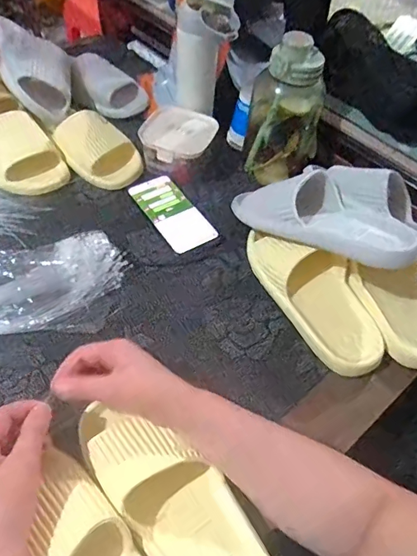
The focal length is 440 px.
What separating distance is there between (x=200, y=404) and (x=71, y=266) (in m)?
0.261

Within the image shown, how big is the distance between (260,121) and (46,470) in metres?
0.534

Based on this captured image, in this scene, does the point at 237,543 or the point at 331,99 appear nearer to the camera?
the point at 237,543

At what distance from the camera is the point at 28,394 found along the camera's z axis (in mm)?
477

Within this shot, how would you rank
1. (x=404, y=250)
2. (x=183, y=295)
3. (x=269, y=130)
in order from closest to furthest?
1. (x=404, y=250)
2. (x=183, y=295)
3. (x=269, y=130)

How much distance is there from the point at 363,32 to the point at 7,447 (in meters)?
0.744

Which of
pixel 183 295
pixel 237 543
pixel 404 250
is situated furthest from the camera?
pixel 183 295

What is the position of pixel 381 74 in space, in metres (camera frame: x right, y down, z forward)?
(0.274, -0.322, 0.694)

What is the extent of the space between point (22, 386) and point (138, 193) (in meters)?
0.333

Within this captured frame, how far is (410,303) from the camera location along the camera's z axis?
1.830ft

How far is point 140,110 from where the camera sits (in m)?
0.818

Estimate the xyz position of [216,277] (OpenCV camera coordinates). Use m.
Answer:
(0.011, 0.000, 0.600)

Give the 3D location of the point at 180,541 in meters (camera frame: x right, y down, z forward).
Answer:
(-0.025, 0.233, 0.389)

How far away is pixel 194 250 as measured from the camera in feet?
2.036

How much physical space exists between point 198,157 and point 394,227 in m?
0.321

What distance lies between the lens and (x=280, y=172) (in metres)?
0.711

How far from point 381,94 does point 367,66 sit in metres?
0.050

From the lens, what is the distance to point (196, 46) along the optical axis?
0.648 meters

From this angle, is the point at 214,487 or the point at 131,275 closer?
the point at 214,487

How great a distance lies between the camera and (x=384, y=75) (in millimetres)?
692

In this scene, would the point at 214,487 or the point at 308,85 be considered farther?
the point at 308,85

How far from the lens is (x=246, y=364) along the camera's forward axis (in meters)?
0.525

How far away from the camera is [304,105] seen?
0.634 meters
